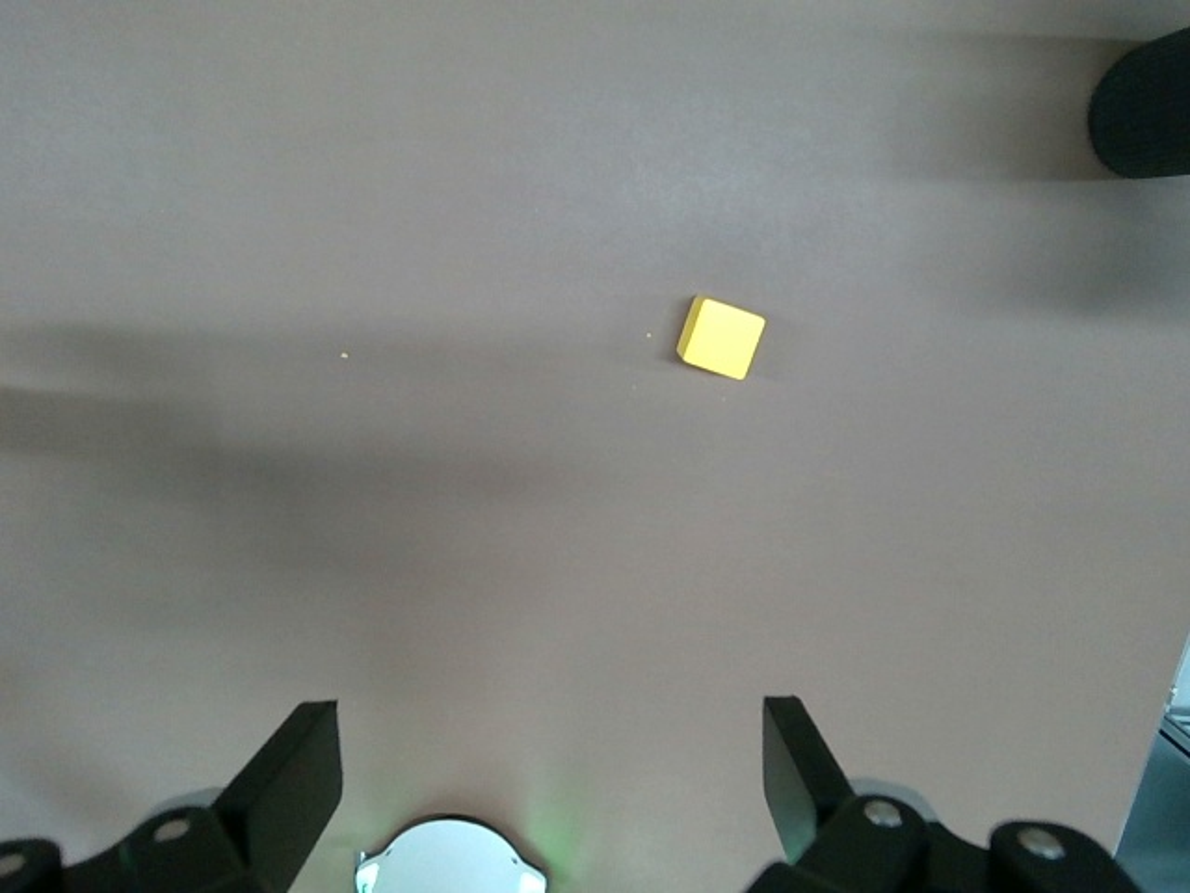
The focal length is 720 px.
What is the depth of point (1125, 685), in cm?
68.0
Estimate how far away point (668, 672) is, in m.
0.669
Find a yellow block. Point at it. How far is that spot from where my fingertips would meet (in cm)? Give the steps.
Where the fingertips would meet: pixel (552, 711), depth ≈ 16.4 cm
Yellow block: pixel (720, 335), depth ≈ 53.9 cm
Forward = object depth - fingertip depth = 53.9 - 16.4 = 37.5 cm
Right of the fingertips ≈ 10.1 cm
Down from the fingertips ≈ -14.5 cm
Distance = sqrt(forward^2 + right^2 + down^2) = sqrt(37.5^2 + 10.1^2 + (-14.5)^2) = 41.5 cm
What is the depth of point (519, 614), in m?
0.651
